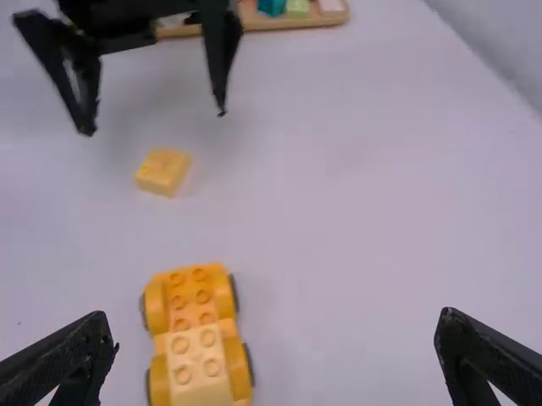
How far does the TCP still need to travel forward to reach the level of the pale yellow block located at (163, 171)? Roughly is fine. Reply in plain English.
In the gripper's forward direction, the gap from the tips to the pale yellow block located at (163, 171) measures 0.19 metres.

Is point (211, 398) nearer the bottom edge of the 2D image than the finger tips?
Yes.

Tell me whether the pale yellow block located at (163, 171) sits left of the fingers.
Yes

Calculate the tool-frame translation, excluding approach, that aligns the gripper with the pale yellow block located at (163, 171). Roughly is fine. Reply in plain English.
To line the gripper up with the pale yellow block located at (163, 171) in its own frame, it should move 0.09 metres to the left and 0.02 metres down.

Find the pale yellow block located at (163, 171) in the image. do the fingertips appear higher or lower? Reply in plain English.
In the image, the fingertips appear lower than the pale yellow block located at (163, 171).

